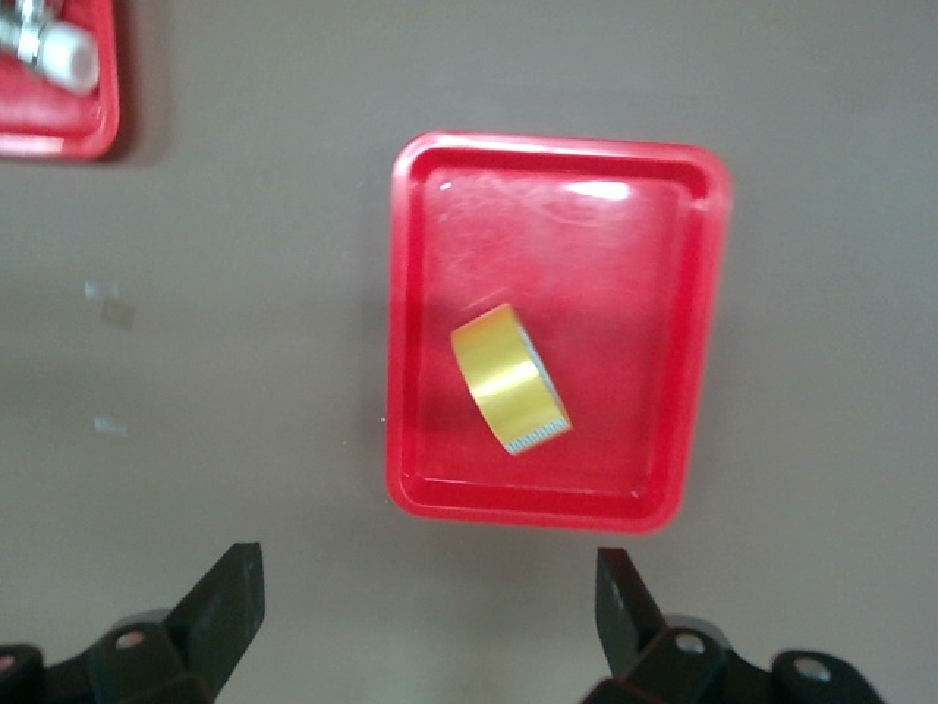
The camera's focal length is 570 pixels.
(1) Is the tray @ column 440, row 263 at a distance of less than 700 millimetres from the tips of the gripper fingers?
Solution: yes
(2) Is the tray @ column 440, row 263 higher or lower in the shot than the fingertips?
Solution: higher
